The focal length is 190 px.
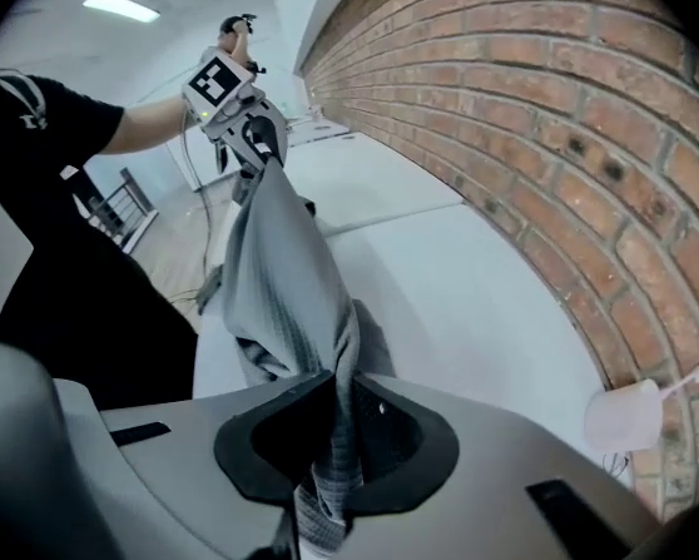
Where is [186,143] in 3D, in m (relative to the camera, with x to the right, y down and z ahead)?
(-2.925, -2.507, 2.294)

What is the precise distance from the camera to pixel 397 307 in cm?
26.8

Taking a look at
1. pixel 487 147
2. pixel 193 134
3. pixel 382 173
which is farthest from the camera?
pixel 193 134

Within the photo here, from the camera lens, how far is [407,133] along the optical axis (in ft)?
1.69

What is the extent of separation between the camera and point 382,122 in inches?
24.77

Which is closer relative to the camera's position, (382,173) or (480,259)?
(480,259)

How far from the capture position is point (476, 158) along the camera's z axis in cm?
31.8

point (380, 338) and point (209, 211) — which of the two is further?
point (209, 211)

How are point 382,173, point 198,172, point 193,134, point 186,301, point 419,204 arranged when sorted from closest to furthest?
point 419,204 → point 382,173 → point 186,301 → point 193,134 → point 198,172

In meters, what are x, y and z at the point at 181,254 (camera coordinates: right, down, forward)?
(-2.131, -0.329, 1.887)

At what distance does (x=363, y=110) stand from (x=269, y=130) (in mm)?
787

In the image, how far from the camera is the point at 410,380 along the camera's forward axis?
0.21 meters

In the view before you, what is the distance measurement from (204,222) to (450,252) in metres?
3.05

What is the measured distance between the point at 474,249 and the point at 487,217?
0.11 meters

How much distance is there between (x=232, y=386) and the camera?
0.713ft

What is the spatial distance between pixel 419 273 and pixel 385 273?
0.181 feet

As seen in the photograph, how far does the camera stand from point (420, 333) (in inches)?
9.45

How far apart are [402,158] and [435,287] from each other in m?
0.53

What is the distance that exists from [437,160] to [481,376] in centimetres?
51.1

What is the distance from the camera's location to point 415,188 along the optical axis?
1.473ft

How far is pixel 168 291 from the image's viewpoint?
1.55m

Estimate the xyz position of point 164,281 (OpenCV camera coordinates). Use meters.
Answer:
(-2.163, 0.006, 1.660)

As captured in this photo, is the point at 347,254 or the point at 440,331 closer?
the point at 440,331
